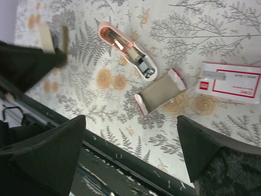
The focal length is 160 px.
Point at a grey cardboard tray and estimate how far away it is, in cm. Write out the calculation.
Pixel: (159, 96)
Opposite edges: (139, 106), (180, 77)
Size in pixels = √((180 − 139)² + (106 − 77)²) = 50 px
Actual size ≈ 7.7 cm
Depth = focal length × actual size ÷ size in pixels = 160 × 7.7 ÷ 50 = 24.6 cm
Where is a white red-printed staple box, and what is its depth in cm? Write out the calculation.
Pixel: (230, 84)
Opposite edges: (227, 98), (231, 64)
Size in pixels = √((231 − 227)² + (98 − 64)²) = 34 px
Actual size ≈ 3.9 cm
Depth = focal length × actual size ÷ size in pixels = 160 × 3.9 ÷ 34 = 18.4 cm
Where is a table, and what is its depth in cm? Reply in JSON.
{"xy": [212, 33], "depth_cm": 20.4}
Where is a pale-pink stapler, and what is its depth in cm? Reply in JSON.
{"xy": [127, 50], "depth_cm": 25.2}
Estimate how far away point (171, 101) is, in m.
0.235
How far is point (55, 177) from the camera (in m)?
0.092
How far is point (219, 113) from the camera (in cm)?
20.0
